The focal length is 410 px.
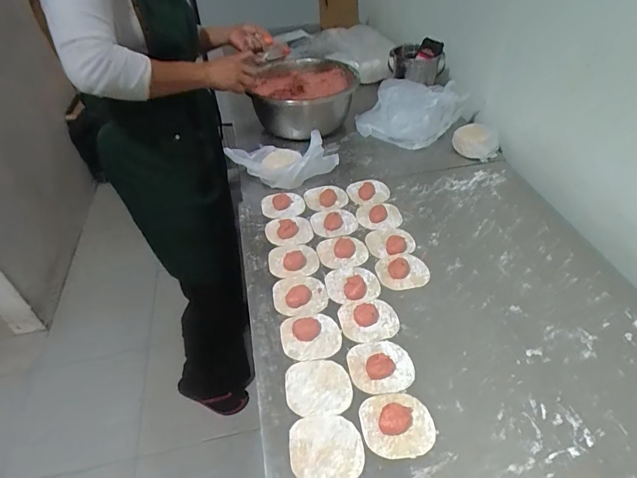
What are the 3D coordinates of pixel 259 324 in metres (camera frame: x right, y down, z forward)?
(-0.091, 0.132, 0.638)

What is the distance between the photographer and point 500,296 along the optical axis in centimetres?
65.8

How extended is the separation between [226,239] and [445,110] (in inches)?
26.94

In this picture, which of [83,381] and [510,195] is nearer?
[510,195]

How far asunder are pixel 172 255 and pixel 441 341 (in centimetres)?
88.0

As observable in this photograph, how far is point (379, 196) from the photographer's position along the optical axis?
33.15 inches

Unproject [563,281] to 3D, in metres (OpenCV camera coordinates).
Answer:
(0.400, 0.069, 0.673)

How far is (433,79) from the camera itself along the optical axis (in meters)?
1.095

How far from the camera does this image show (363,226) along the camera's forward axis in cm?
77.9

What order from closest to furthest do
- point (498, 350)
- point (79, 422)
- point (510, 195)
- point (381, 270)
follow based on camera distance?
point (498, 350) < point (381, 270) < point (510, 195) < point (79, 422)

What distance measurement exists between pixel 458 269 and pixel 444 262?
0.087 feet

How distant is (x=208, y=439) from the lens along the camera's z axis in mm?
1287

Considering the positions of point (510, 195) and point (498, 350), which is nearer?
point (498, 350)

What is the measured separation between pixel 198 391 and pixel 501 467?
1126mm

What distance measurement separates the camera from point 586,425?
1.652 feet

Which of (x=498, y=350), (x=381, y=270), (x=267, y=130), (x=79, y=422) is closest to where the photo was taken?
(x=498, y=350)

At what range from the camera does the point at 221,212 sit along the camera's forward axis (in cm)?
114.6

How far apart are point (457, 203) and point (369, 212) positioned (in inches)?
7.13

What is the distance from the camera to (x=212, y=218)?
1.154m

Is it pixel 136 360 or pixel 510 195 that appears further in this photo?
pixel 136 360

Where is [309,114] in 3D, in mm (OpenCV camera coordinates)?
(-20, -283, 938)

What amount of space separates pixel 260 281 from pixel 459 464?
15.34 inches

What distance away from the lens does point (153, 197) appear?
1096 millimetres
